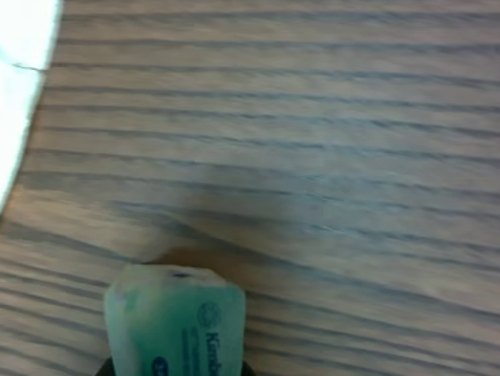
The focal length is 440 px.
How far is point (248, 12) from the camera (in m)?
0.128
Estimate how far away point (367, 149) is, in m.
0.121
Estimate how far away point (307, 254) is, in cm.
12.1
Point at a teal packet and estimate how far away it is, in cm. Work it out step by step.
Position in the image: (174, 309)
Opposite edges: (114, 365), (241, 365)
Apparent size = 241 - 114 = 127 px
Physical size ≈ 2.2 cm
Depth = focal length * physical size / apparent size = 440 * 2.2 / 127 = 7.6 cm
